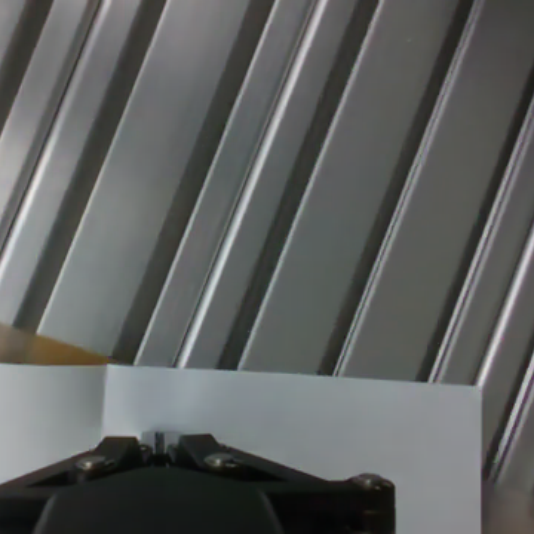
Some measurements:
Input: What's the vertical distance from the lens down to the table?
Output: The camera is 264 millimetres above the table.
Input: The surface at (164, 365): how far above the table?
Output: Measured up from the table, the surface at (164, 365) is at 0 millimetres.
